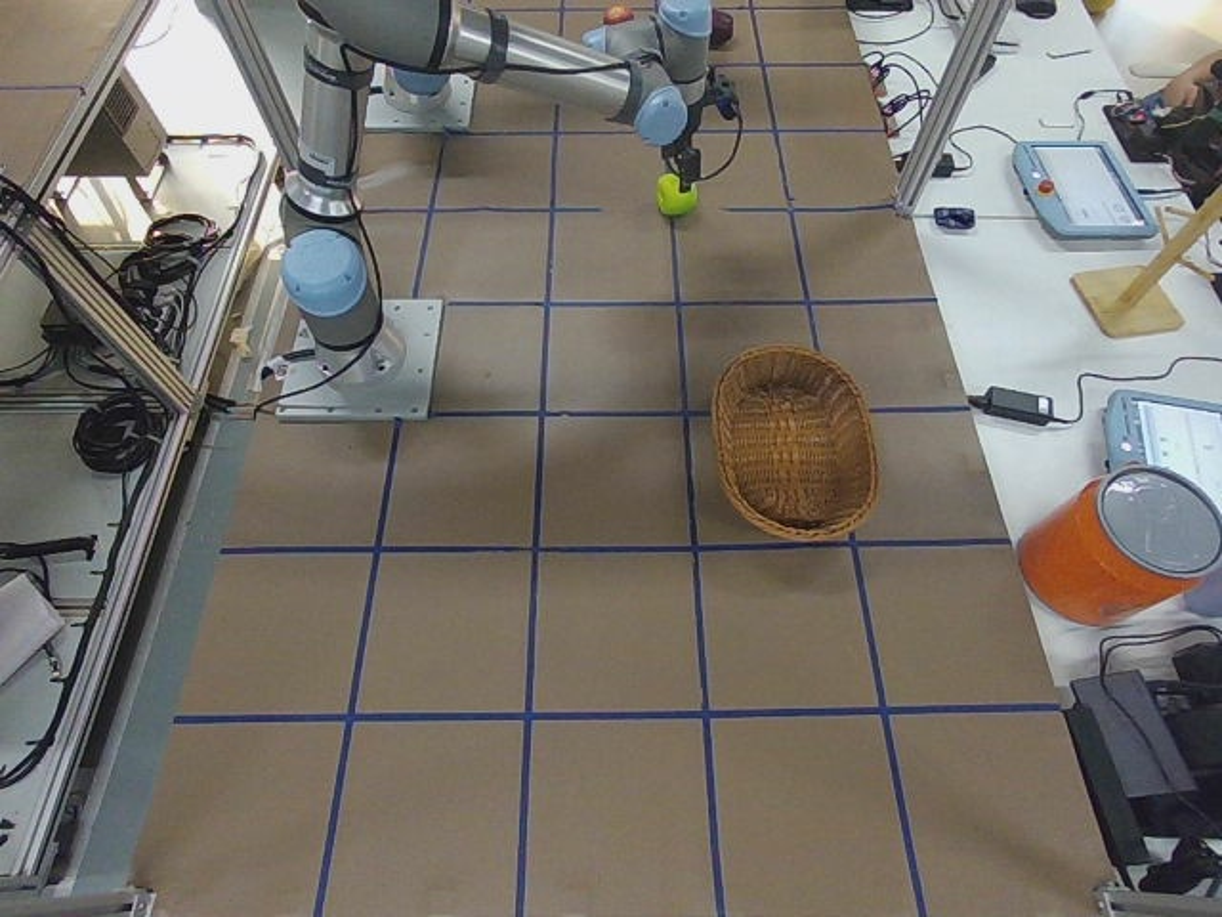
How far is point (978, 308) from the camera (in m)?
1.389
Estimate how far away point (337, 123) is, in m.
0.966
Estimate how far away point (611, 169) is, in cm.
148.9
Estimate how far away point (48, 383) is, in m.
2.005
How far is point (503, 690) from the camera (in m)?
0.964
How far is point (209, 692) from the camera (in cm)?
96.2
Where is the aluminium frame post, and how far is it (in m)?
(969, 62), 1.133 m
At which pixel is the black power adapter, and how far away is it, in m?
(995, 400), 1.261 m
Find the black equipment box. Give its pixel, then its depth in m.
(1150, 749), 0.902 m
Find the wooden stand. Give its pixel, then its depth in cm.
(1133, 298), 136.2 cm
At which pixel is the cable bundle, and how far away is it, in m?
(119, 432), 1.984 m
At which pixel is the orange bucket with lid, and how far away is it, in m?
(1123, 543), 0.917 m
